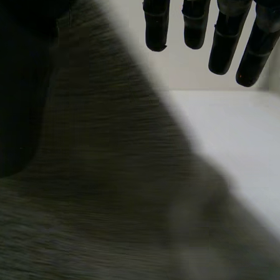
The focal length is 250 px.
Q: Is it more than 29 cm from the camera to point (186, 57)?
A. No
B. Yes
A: B. Yes
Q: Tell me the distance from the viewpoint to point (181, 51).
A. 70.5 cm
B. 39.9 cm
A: A. 70.5 cm
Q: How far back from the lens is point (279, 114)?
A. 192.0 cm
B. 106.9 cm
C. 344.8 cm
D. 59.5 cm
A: D. 59.5 cm
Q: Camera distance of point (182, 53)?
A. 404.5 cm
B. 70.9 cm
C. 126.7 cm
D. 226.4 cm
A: B. 70.9 cm
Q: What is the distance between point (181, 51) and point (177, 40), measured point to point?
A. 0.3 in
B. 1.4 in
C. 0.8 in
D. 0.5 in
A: B. 1.4 in
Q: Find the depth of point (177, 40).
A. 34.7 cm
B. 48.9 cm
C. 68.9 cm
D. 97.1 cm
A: C. 68.9 cm
